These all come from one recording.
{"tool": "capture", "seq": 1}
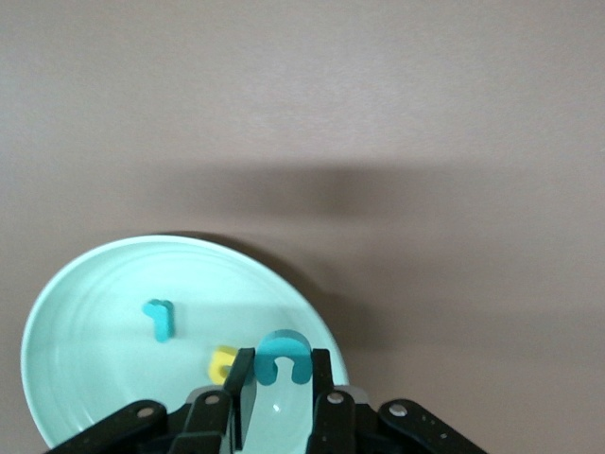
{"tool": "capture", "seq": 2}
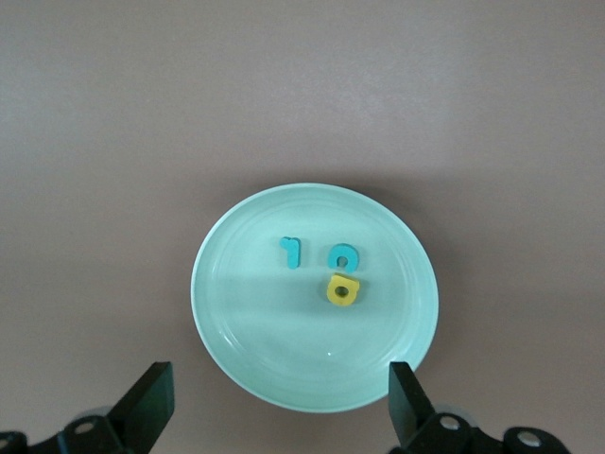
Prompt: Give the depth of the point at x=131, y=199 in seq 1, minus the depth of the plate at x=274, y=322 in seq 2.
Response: -101 millimeters.

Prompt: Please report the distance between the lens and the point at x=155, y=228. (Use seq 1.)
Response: About 219 millimeters.

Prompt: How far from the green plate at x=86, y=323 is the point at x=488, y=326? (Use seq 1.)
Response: About 245 millimeters.

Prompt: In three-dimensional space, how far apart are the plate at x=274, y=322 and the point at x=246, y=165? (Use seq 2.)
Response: About 135 millimeters.

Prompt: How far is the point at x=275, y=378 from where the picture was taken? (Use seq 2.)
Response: About 321 millimeters.

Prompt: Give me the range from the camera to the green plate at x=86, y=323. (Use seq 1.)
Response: About 227 millimeters.

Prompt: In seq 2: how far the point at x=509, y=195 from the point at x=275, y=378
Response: About 244 millimeters.

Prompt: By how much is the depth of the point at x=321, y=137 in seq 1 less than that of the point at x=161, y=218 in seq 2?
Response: 117 millimeters.

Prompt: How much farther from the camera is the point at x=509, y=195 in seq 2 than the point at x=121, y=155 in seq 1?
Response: 67 millimeters.

